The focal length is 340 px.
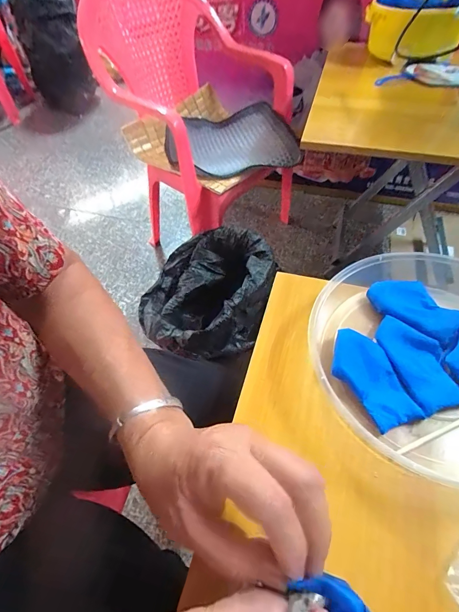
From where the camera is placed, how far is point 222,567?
0.563 feet

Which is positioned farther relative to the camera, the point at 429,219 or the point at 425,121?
the point at 429,219

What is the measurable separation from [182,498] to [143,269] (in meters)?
1.039

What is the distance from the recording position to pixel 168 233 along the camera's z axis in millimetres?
1327

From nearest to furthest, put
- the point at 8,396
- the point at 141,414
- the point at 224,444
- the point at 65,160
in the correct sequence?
the point at 224,444 < the point at 141,414 < the point at 8,396 < the point at 65,160

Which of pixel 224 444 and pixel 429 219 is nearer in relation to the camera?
pixel 224 444

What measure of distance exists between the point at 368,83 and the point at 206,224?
511 millimetres

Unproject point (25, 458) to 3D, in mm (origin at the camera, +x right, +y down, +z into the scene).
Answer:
(-181, 136, 309)

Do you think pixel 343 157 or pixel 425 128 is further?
pixel 343 157

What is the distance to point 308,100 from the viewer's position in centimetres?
115.1

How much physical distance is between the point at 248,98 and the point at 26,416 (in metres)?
1.223

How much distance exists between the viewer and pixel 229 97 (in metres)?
1.283

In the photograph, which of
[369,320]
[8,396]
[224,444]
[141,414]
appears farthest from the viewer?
[369,320]

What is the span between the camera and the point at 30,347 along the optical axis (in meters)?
0.300

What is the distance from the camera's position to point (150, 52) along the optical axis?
1026mm

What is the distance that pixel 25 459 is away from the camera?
0.310m

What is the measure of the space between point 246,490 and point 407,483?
160 millimetres

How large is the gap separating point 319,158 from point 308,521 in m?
1.366

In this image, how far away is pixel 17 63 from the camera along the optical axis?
7.086 feet

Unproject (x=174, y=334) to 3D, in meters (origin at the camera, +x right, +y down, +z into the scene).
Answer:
(-0.106, 0.056, 0.673)

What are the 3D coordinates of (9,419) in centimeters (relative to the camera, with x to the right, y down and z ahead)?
(-18.2, 9.4, 28.9)

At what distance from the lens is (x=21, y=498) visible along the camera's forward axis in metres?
0.303

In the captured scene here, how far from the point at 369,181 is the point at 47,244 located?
1.255 meters
